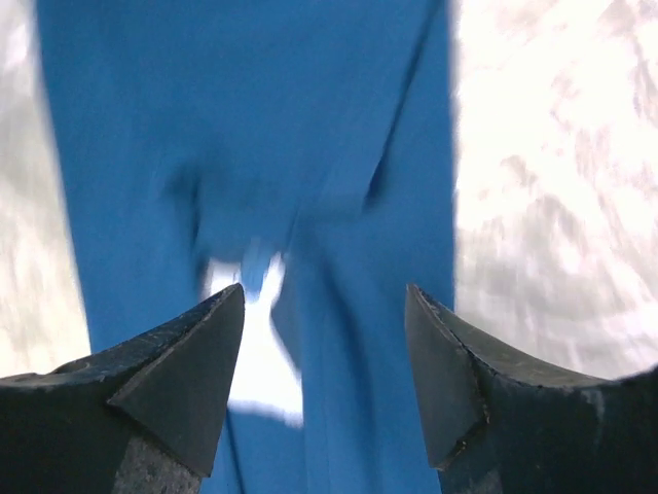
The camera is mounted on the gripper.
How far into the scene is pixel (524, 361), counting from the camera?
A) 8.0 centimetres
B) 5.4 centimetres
A) 8.0 centimetres
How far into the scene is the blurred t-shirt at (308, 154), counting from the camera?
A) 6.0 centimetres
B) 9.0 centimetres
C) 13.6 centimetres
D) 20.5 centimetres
D) 20.5 centimetres
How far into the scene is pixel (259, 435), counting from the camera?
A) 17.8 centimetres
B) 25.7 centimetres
B) 25.7 centimetres
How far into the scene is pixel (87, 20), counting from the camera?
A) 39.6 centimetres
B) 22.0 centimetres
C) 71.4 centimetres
B) 22.0 centimetres
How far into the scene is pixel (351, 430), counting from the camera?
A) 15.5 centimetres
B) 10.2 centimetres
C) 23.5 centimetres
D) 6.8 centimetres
C) 23.5 centimetres
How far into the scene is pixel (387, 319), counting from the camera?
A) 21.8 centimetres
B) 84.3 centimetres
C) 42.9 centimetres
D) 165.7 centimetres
A) 21.8 centimetres
